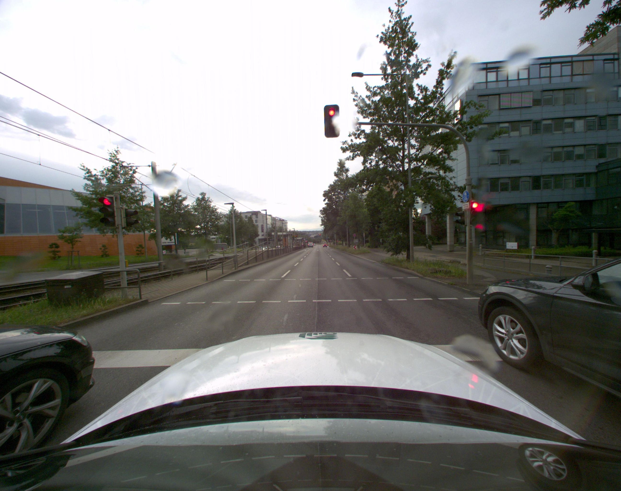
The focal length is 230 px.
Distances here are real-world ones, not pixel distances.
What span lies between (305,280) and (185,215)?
38.5 meters

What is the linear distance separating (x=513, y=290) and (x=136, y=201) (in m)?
38.7

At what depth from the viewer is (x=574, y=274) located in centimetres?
206

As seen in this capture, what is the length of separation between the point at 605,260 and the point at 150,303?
8630 mm

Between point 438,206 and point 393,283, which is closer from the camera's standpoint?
point 393,283

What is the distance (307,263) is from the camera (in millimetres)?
18952

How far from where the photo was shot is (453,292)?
709 centimetres

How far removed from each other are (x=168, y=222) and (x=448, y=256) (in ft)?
149

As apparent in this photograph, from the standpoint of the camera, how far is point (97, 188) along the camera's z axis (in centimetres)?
2953

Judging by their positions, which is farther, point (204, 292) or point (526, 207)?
point (526, 207)

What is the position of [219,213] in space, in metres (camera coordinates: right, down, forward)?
(-22.20, -6.96, 53.99)

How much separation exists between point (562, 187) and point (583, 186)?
261 cm

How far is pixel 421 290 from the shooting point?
7.47 m

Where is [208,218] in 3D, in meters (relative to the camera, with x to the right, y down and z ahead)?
(-23.47, -5.63, 51.14)

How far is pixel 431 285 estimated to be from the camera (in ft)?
27.4

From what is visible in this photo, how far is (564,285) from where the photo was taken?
215 centimetres

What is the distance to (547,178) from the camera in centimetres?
2873

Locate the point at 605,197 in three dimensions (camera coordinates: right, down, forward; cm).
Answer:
(3451, -548, 2759)

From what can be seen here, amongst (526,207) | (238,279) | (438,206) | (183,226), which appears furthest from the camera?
(183,226)

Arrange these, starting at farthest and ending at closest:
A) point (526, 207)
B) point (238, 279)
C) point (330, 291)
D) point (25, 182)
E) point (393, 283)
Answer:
point (25, 182)
point (526, 207)
point (238, 279)
point (393, 283)
point (330, 291)

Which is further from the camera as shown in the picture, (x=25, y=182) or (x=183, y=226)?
(x=25, y=182)

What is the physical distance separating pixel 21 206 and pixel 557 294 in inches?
2219

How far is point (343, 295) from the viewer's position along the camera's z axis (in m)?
7.04
